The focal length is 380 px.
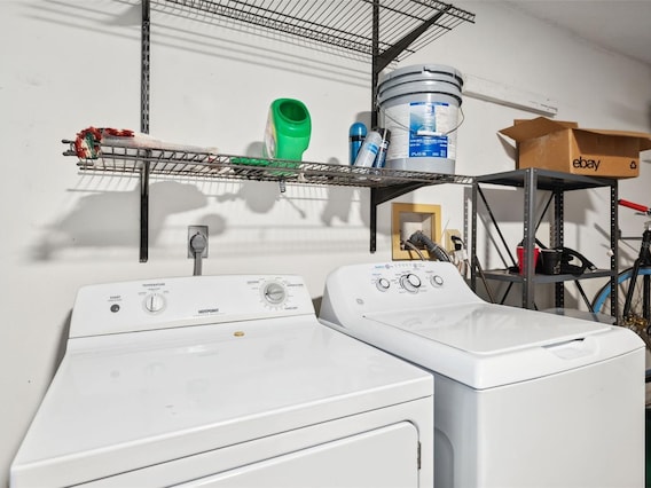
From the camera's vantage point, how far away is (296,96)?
1.47 metres

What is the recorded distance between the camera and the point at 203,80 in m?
1.29

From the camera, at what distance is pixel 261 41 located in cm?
140

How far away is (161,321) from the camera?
99 centimetres

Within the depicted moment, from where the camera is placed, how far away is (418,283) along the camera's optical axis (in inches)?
53.5

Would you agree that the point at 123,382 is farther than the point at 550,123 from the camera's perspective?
No

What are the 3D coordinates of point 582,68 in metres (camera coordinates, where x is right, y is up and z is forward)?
(1.65, 1.13, 2.51)

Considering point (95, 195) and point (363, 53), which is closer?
point (95, 195)

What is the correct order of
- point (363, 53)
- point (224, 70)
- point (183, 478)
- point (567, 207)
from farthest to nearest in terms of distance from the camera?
point (567, 207) → point (363, 53) → point (224, 70) → point (183, 478)

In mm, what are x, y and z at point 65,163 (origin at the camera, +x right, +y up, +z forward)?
(-768, 239, 1094)

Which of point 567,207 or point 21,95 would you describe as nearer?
point 21,95

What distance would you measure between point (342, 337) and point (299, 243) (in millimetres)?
533

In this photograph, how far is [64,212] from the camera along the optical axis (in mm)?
1089

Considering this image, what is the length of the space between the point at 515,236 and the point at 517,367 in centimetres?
152

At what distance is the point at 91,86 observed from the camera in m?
1.13

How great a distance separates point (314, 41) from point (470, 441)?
1450mm

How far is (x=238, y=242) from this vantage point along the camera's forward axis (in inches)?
52.9

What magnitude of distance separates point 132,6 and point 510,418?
154 cm

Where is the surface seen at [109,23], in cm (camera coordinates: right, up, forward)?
(-67, 68, 115)

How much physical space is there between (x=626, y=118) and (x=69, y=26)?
3.36 metres

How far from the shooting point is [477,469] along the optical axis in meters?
0.75

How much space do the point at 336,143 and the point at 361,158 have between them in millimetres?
316

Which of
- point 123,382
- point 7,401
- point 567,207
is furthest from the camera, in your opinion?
point 567,207
